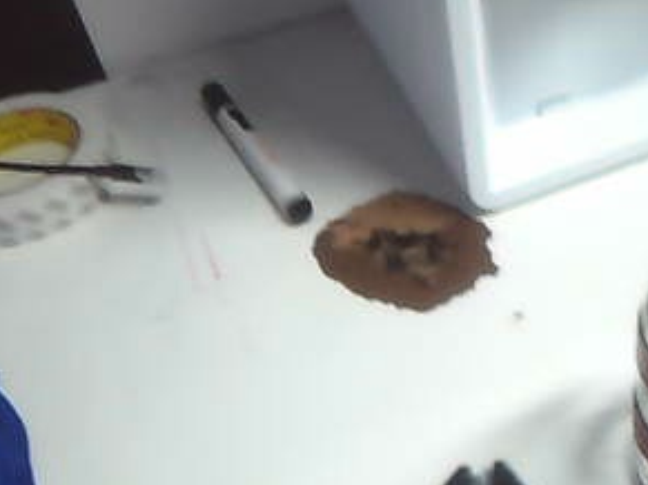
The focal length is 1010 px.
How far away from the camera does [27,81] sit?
255.5 centimetres

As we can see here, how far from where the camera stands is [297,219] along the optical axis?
1.940ft

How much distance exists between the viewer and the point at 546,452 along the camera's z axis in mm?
447

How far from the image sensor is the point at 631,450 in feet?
1.43

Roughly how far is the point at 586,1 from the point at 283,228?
213 millimetres

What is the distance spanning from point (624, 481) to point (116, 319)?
0.936 feet

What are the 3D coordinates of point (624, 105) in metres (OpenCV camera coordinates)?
(0.174, -0.080, 0.571)

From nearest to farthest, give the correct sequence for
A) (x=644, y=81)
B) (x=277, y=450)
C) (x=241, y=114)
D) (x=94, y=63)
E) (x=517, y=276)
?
(x=277, y=450) < (x=517, y=276) < (x=644, y=81) < (x=241, y=114) < (x=94, y=63)

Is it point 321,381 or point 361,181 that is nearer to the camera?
point 321,381

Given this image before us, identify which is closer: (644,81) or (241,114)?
(644,81)

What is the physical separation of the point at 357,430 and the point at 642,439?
142mm

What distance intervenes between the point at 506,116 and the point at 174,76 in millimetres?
259

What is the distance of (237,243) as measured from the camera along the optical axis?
59.1 centimetres

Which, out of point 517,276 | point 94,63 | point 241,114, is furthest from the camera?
point 94,63

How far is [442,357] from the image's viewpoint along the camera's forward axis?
0.50 metres

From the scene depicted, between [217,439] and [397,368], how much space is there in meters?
0.09

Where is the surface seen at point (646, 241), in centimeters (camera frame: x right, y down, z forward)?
(17.1, -0.1, 52.0)

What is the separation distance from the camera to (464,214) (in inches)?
22.23

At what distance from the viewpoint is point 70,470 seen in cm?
50.2

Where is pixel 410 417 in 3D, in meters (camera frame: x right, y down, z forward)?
(0.041, 0.083, 0.476)

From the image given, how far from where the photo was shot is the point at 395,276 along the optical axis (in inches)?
21.42

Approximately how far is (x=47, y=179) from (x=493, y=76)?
0.884 ft

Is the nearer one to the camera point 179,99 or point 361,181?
point 361,181
